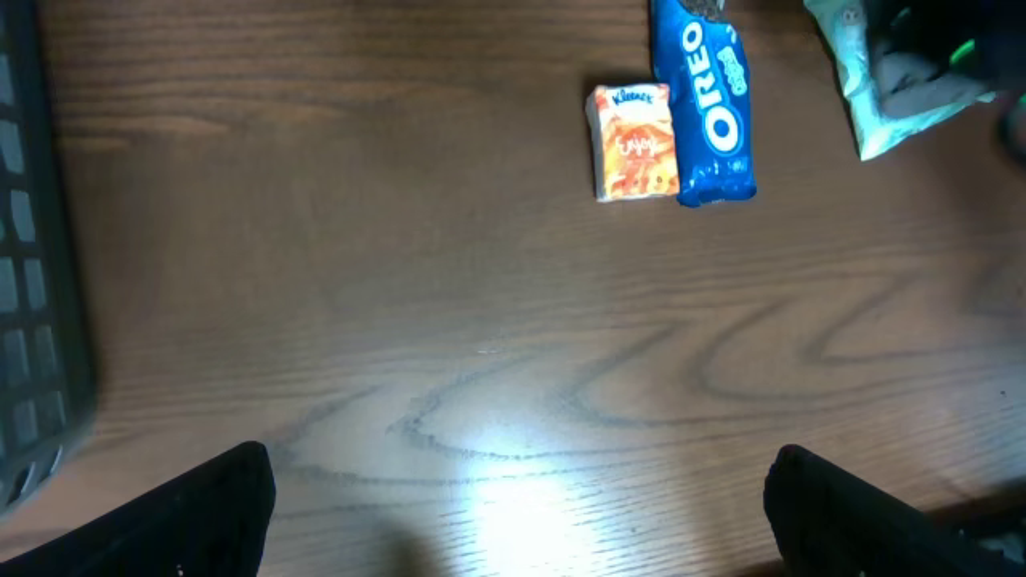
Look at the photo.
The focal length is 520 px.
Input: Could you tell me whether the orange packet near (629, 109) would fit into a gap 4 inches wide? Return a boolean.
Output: True
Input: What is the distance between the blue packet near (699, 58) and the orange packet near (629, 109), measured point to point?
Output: ~2.4 inches.
